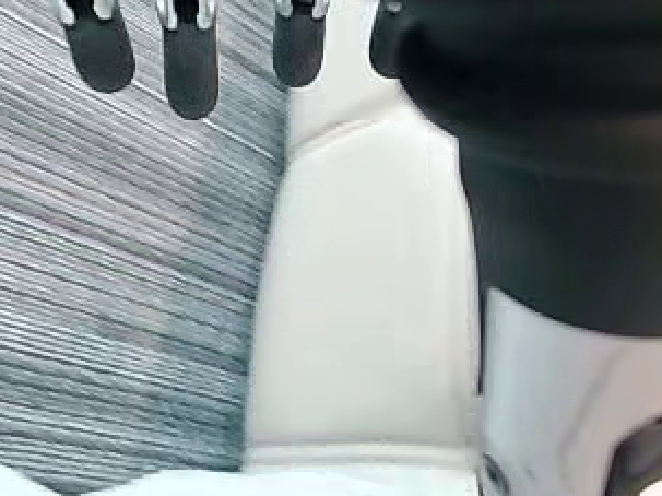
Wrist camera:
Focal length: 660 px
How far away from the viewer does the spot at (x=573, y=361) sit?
7.1 cm from the camera.
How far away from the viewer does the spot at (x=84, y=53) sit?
16.2 cm from the camera.
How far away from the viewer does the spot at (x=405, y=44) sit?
6.5 cm from the camera.
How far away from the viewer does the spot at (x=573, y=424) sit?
7.6 cm from the camera.
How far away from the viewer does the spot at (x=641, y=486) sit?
8.3 cm from the camera.
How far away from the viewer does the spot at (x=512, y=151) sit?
6.2 cm from the camera.
